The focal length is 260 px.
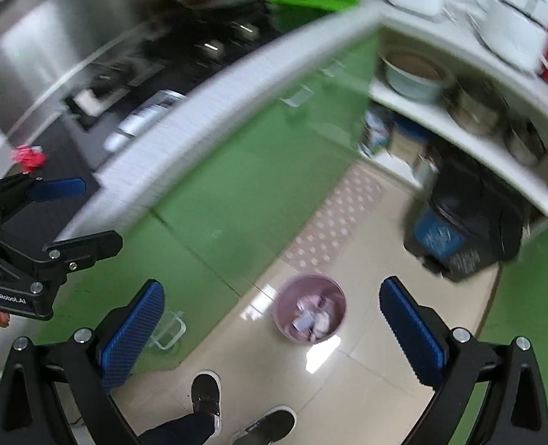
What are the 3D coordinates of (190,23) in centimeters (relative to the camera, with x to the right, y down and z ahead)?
(-25.8, -61.2, 59.3)

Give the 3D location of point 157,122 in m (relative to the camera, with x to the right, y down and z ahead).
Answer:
(-0.185, -0.157, 0.357)

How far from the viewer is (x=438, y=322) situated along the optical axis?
7.4cm

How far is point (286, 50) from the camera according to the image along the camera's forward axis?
0.427 m

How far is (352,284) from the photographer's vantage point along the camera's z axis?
3.222ft

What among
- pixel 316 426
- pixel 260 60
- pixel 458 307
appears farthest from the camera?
pixel 458 307

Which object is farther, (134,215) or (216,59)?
(216,59)

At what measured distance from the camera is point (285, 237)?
966 mm

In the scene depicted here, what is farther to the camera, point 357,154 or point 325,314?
point 357,154

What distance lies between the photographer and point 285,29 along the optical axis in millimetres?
481

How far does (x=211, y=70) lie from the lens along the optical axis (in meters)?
0.408

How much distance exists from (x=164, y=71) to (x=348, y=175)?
98.6 cm

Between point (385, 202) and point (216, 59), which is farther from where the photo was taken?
point (385, 202)

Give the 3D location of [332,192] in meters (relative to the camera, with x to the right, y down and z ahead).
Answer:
(0.272, -0.141, 1.183)

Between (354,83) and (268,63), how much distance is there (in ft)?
1.270

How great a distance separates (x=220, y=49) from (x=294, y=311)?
2.585 feet

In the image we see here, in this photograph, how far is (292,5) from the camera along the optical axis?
585 mm

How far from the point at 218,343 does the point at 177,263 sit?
1.932 feet

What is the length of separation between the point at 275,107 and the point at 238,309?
2.575 ft

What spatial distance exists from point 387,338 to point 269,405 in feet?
1.688

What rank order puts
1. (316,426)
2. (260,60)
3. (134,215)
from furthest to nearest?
1. (316,426)
2. (260,60)
3. (134,215)

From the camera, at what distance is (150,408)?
0.803m

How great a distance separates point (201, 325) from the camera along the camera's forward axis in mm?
797
